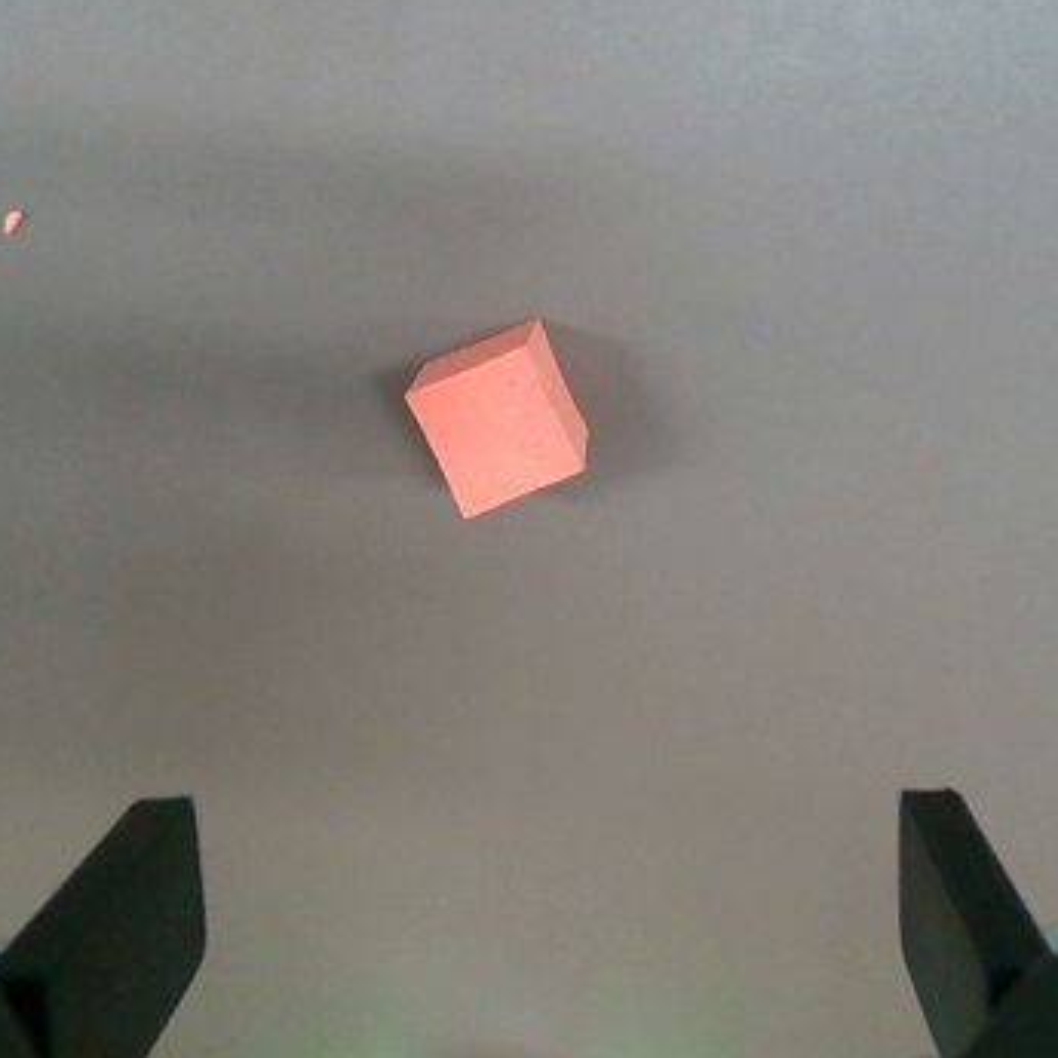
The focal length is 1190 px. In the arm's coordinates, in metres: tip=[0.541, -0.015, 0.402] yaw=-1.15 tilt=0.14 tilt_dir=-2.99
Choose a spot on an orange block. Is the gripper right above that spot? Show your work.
Orange block: pixel (495, 412)
Where the gripper would land: (631, 287)
Offset right in the image: about -0.058 m
Offset up in the image: about -0.045 m
Image right, in the arm's axes = (cos(yaw), sin(yaw)) = (cos(-1.15), sin(-1.15)) = (0.408, -0.913)
Image up, in the arm's axes = (-sin(yaw), cos(yaw)) = (0.913, 0.408)
Move = offset right * image right + offset up * image up = -0.058 * (0.408, -0.913) + (-0.045) * (0.913, 0.408) = (-0.065, 0.035) m
Target = tip + move = (0.541, -0.015) + (-0.065, 0.035) = (0.476, 0.020) m
Length of the move = sqrt((-0.065)^2 + 0.035^2) = 0.074 m
Lined up (within 0.02 m)? 0.074 >= 0.02, so no
